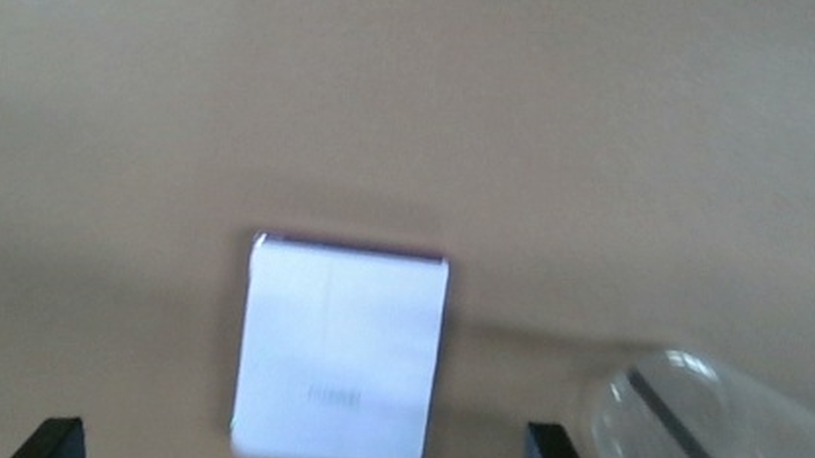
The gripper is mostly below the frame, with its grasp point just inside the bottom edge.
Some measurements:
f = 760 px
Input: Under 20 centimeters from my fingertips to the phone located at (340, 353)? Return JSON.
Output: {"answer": true}
